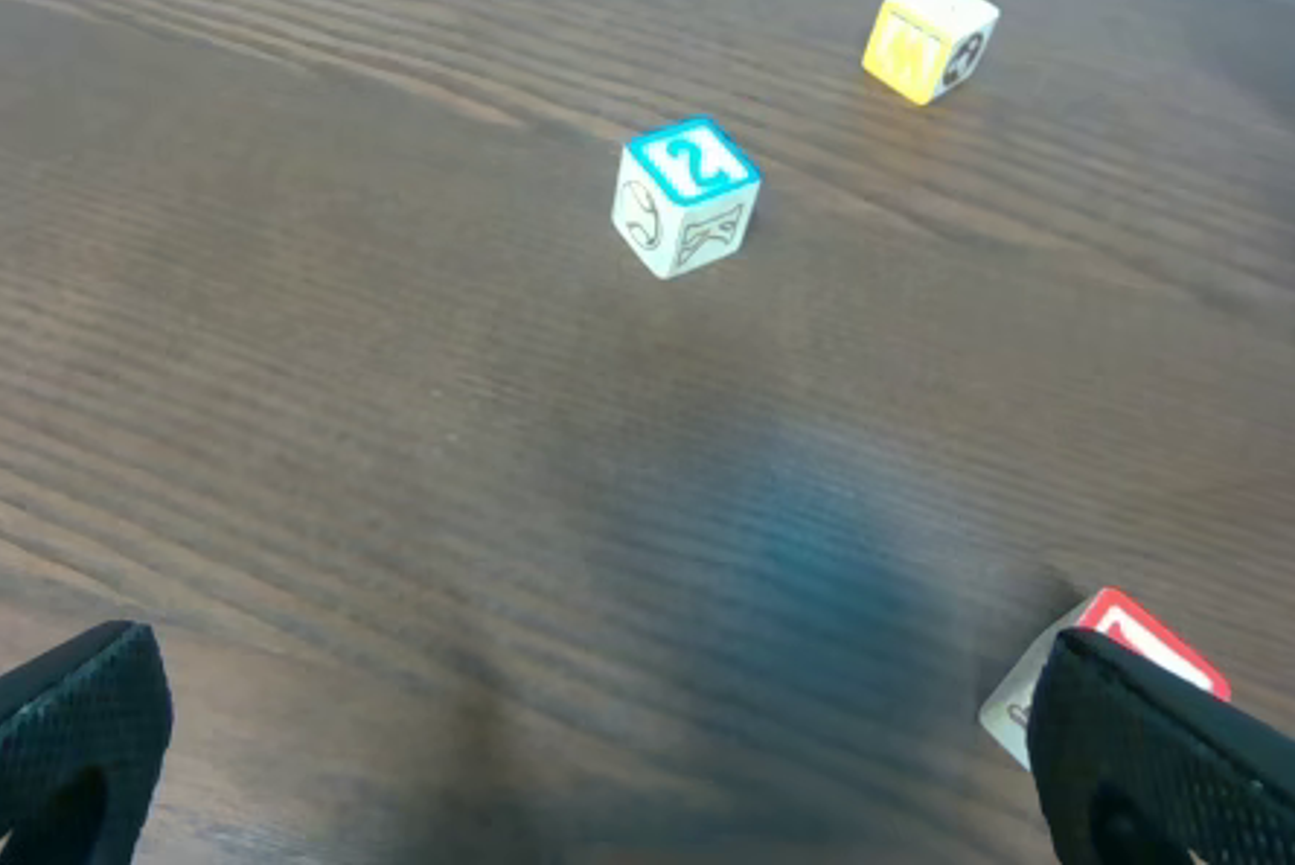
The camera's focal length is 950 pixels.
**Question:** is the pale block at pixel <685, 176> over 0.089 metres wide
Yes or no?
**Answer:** No.

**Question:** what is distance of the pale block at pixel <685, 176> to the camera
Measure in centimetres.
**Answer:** 26.0 centimetres.

